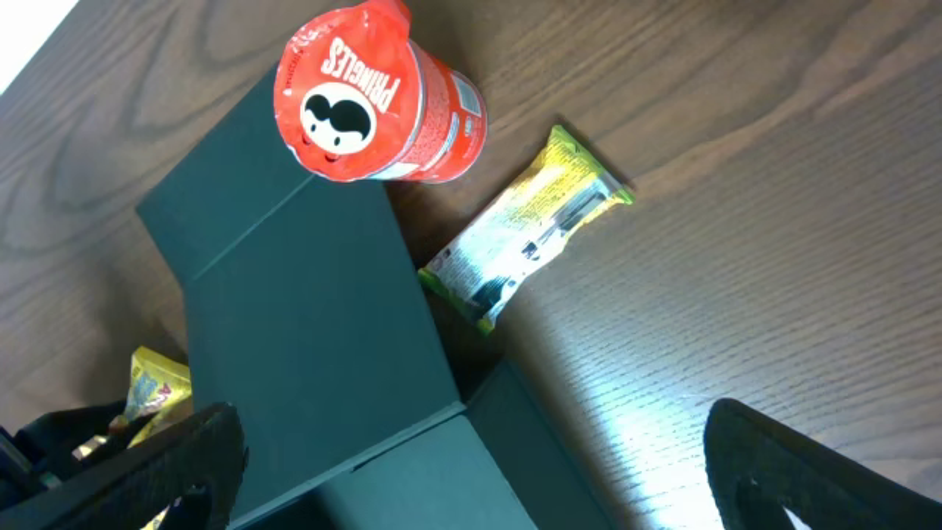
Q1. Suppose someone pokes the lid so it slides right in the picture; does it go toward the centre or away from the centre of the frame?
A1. toward the centre

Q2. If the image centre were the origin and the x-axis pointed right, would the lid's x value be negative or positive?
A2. negative

